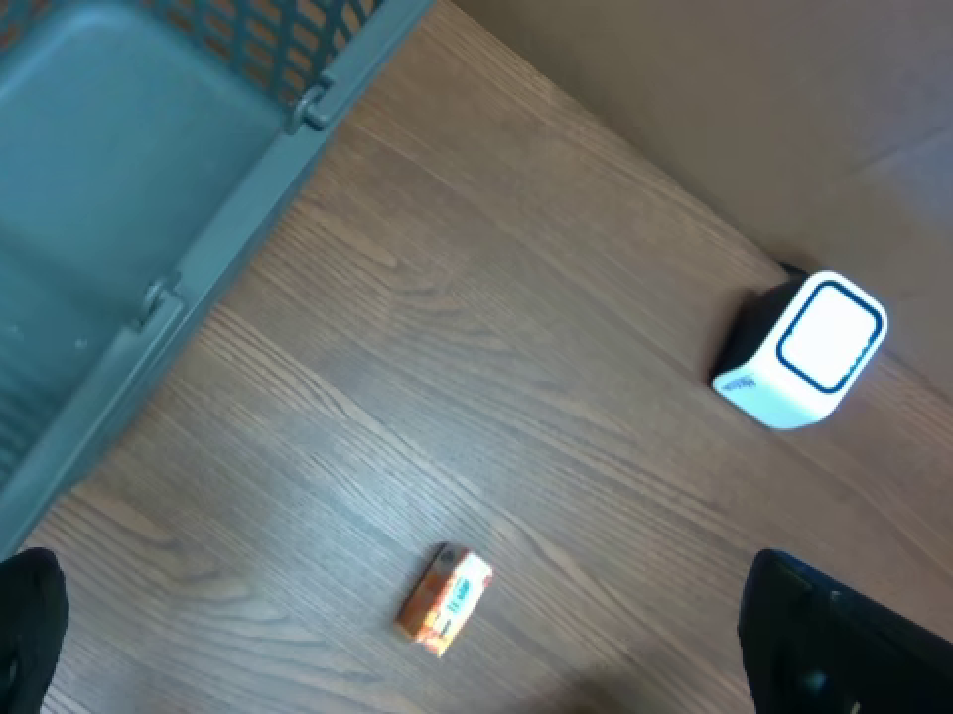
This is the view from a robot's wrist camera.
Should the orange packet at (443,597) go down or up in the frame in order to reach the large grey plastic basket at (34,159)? up
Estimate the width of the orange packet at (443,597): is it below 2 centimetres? No
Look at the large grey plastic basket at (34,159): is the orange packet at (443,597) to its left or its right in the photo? right
